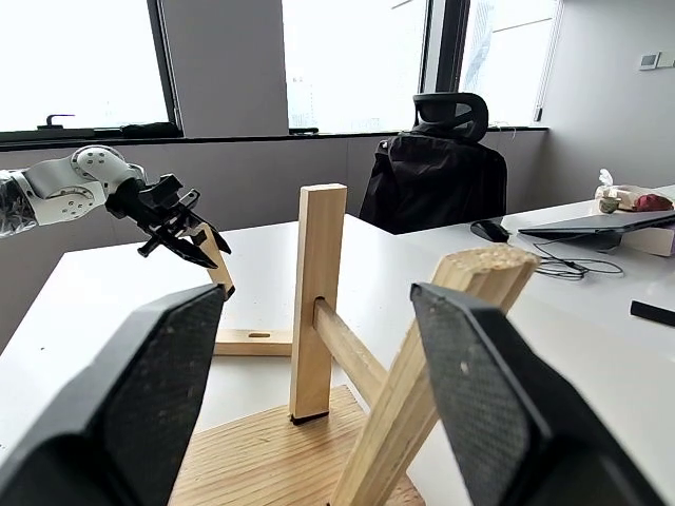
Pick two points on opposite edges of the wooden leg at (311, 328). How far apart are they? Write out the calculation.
Physical size ≈ 21.6 cm
Opposite edges: (304, 419), (324, 185)
Size in the image = √((324 − 304)² + (419 − 185)²) = 235 px
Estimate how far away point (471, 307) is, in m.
0.08
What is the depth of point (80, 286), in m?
0.60
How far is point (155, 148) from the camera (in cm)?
126.4
